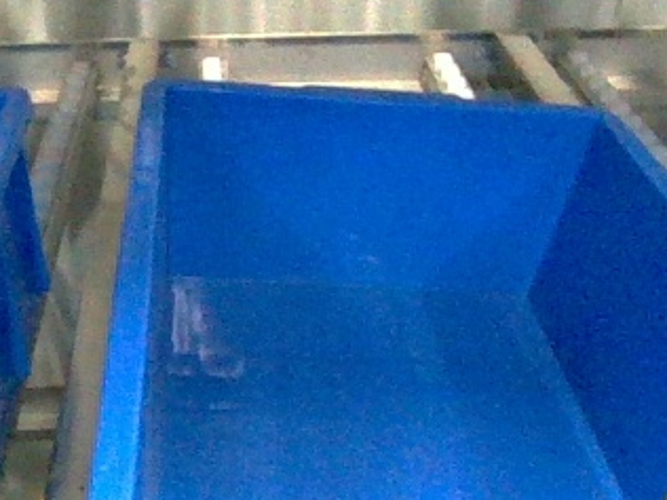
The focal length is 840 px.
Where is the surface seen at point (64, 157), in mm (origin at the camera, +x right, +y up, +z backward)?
(-261, 91, -807)

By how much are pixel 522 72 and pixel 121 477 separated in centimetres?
84.4

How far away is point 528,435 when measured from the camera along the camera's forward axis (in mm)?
603

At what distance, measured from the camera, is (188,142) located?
25.55 inches

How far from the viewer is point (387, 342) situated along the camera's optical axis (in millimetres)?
678

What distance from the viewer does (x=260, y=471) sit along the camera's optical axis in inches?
21.43

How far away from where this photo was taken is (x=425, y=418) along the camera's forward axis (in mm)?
606

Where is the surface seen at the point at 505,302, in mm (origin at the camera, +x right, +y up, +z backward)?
(145, -47, -745)

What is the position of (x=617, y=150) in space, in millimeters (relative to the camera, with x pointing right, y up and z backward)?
(197, 68, -634)

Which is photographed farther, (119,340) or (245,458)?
(245,458)

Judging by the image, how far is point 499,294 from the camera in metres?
0.752

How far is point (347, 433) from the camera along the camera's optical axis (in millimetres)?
585

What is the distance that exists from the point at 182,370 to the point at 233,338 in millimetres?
56

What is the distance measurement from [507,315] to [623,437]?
17.4cm

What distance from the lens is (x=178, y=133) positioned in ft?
2.116

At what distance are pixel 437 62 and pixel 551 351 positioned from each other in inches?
19.57

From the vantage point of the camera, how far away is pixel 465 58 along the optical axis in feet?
3.578

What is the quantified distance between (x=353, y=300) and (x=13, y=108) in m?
0.316

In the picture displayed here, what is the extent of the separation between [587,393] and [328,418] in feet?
0.624

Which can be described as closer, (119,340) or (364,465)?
(119,340)
